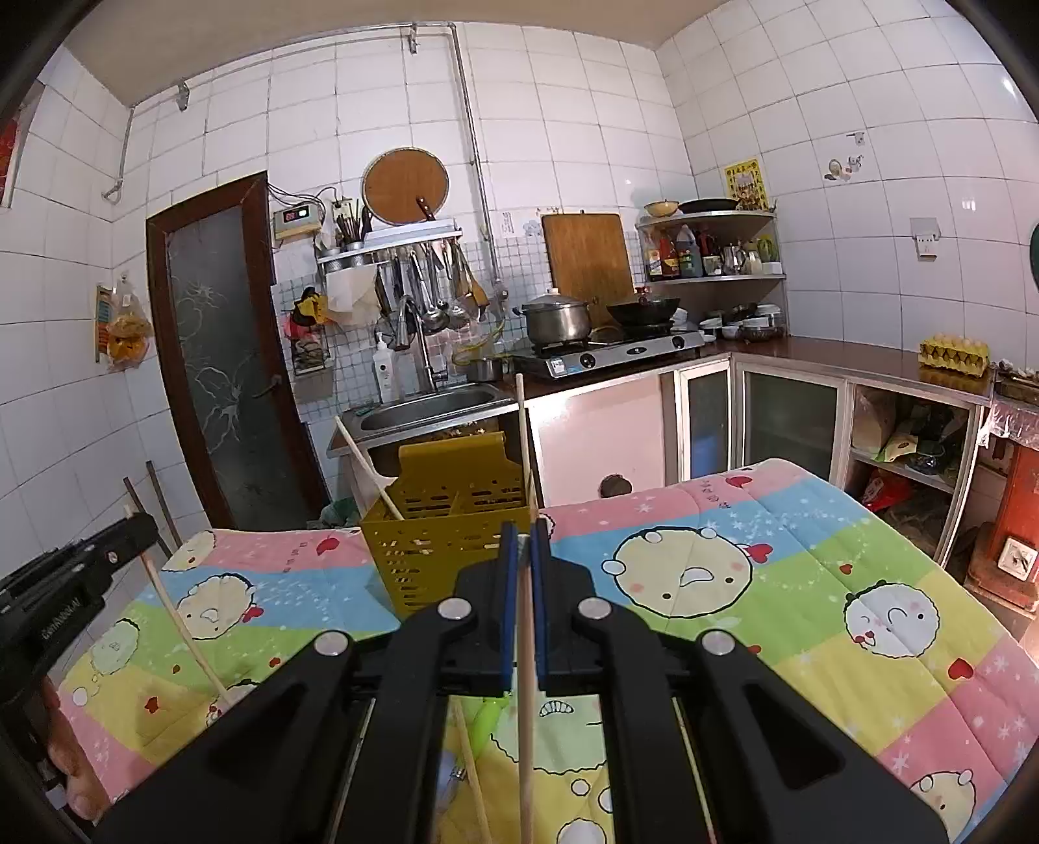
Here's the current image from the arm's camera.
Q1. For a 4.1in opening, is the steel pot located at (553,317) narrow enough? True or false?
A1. False

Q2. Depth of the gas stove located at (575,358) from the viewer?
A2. 1.328m

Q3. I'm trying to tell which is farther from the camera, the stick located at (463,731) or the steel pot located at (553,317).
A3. The steel pot

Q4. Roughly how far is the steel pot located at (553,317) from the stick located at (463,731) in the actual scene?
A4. 1.327m

